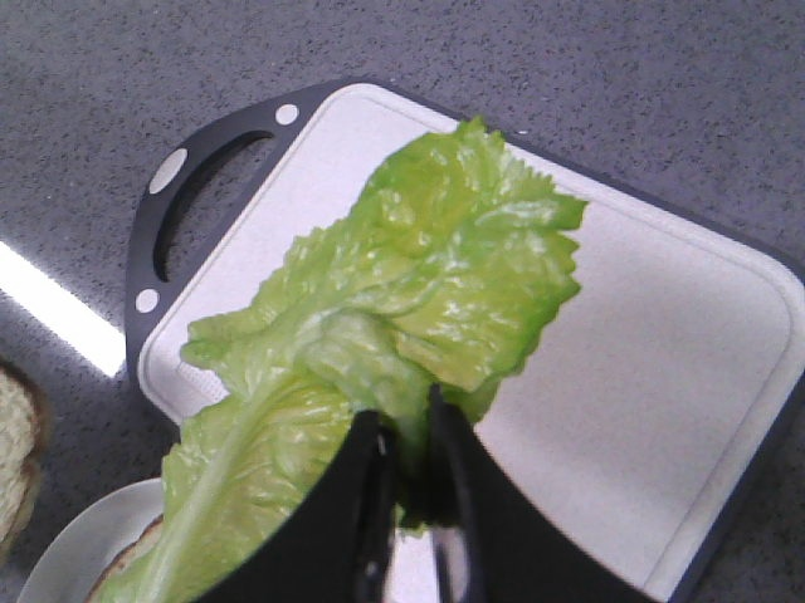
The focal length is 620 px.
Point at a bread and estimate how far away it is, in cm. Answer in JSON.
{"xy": [23, 411], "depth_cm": 27.6}
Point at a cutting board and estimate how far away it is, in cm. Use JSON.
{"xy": [633, 426], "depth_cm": 28.0}
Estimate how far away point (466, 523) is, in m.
0.078
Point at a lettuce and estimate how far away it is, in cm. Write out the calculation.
Location: (437, 283)
Endpoints: (165, 517), (553, 188)
Apparent span = sqrt((553 - 165)^2 + (517 - 188)^2) = 509 px
Real span: about 11.5 cm
Depth = focal length * real span / apparent span = 620 * 11.5 / 509 = 14.0 cm
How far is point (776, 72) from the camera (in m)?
0.323
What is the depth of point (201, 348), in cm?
15.5
